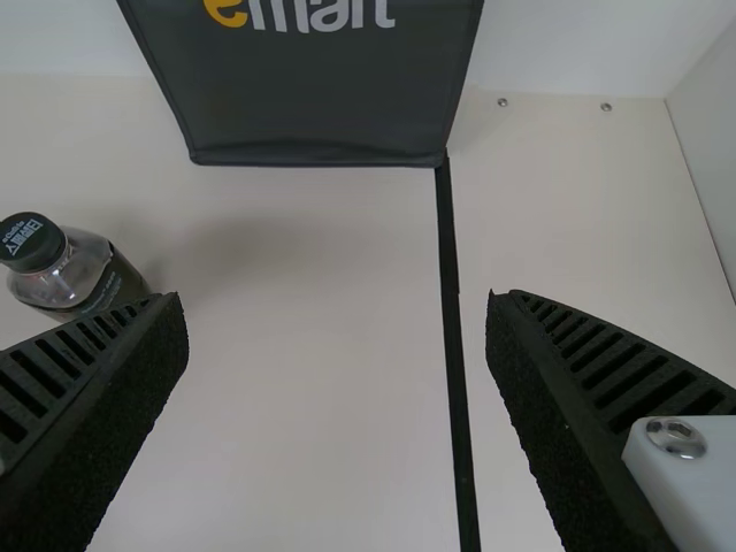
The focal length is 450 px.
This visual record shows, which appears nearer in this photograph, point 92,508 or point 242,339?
point 92,508

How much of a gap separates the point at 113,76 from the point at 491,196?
503mm

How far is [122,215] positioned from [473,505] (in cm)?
46.0

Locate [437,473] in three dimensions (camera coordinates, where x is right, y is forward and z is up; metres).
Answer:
(0.061, 0.399, -0.175)

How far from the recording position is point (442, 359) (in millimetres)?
443

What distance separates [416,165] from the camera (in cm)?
53.4

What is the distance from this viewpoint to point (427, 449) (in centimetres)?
40.7

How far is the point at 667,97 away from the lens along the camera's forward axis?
23.67 inches

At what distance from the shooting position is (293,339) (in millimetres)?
443

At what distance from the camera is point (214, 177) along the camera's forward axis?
1.701ft

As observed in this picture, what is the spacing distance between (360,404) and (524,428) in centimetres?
34.4

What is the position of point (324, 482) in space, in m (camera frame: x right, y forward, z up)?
(-0.038, 0.391, -0.180)

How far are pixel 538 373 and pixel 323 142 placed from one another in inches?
17.75

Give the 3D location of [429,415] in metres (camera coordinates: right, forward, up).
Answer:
(0.056, 0.419, -0.130)

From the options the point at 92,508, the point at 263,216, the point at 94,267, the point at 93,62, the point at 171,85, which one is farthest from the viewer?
the point at 93,62

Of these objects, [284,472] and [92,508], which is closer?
[92,508]

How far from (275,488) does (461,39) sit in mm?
417

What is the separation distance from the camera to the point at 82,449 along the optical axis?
0.07m

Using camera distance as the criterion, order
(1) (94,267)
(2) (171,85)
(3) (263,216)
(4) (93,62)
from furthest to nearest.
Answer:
(4) (93,62)
(3) (263,216)
(2) (171,85)
(1) (94,267)

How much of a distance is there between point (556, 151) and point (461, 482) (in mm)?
405

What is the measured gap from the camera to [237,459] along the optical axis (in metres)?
0.40

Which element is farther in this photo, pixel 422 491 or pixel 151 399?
pixel 422 491

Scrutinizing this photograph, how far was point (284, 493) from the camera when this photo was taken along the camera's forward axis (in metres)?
0.39
